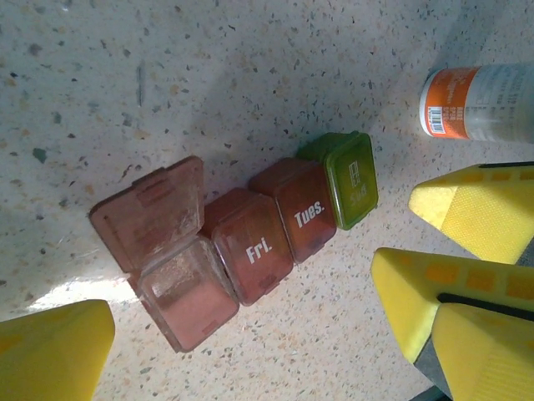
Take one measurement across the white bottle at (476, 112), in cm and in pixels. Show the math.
Actual size ≈ 4.3 cm
Endpoints: (476, 66), (476, 139)
Apparent size = 139 - 66 = 73 px
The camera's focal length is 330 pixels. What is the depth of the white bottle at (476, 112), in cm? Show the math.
Distance from the camera = focal length * actual size / apparent size = 330 * 4.3 / 73 = 19.4 cm
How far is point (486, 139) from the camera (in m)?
0.193
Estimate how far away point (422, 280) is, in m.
0.110
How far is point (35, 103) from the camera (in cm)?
9.1
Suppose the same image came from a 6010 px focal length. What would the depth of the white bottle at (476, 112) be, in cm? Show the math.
Distance from the camera = focal length * actual size / apparent size = 6010 * 4.3 / 73 = 354.0 cm
